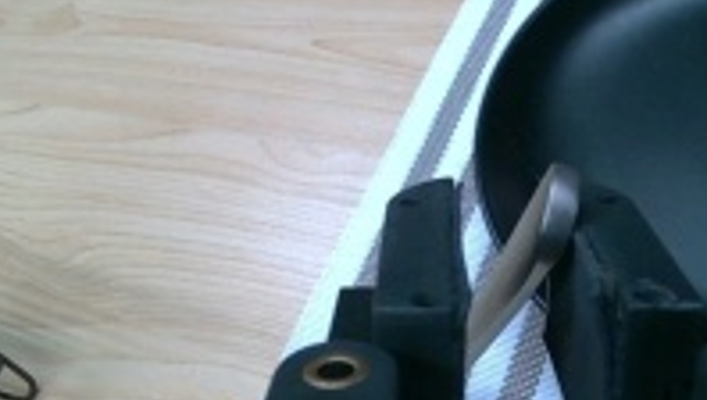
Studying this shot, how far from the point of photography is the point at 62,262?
358 millimetres

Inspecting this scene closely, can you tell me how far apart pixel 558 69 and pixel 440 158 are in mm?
58

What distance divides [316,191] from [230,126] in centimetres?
6.7

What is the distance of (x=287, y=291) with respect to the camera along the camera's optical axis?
0.990 ft

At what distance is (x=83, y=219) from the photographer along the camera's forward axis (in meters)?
0.369

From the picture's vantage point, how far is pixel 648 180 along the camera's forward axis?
258mm

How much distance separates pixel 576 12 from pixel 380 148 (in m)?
0.096

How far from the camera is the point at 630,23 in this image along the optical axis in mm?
292

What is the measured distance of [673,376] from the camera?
0.074m

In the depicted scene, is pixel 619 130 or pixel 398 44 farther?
pixel 398 44

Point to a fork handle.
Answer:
(526, 251)

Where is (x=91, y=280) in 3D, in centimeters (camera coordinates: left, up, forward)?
(11.0, -3.4, 34.6)

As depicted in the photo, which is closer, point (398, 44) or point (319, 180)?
point (319, 180)

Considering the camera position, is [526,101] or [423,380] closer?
[423,380]

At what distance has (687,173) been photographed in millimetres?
253

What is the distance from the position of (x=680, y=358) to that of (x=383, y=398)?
1.20 inches

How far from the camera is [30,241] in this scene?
1.229 feet

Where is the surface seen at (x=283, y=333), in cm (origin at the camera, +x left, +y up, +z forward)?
(2.4, -4.9, 29.1)
